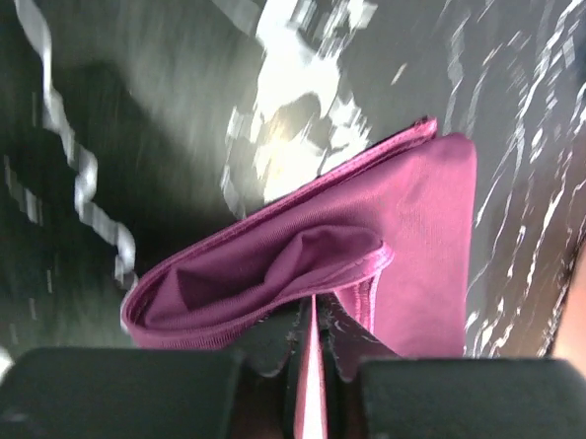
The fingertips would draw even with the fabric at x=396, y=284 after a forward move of 2.4 cm.
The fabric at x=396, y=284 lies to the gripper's right.
